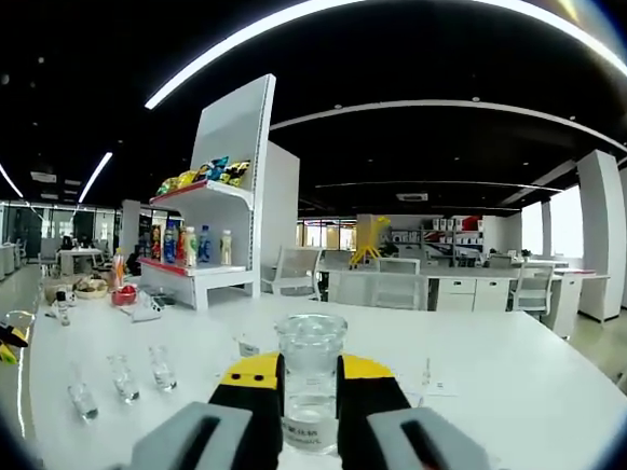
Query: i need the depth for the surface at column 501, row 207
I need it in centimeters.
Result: about 459.2 cm
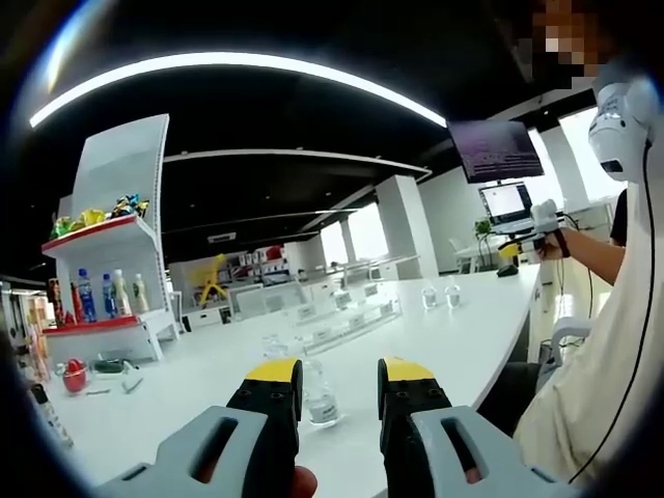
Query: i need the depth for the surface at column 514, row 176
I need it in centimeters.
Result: about 83.3 cm
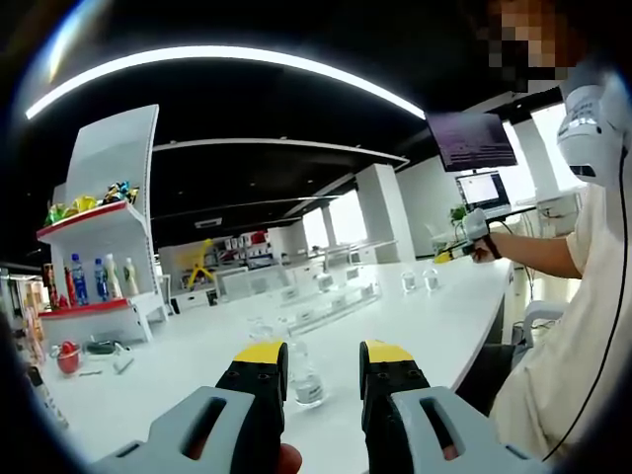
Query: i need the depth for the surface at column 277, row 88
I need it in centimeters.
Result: about 205.3 cm
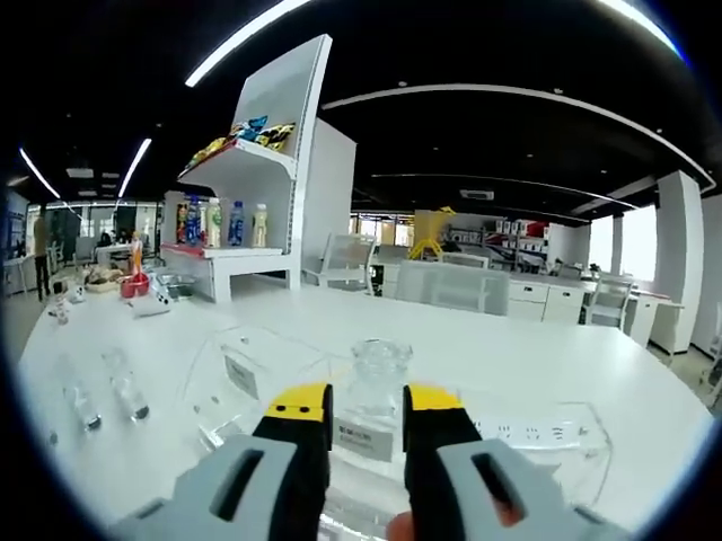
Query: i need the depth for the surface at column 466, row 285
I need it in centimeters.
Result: about 87.5 cm
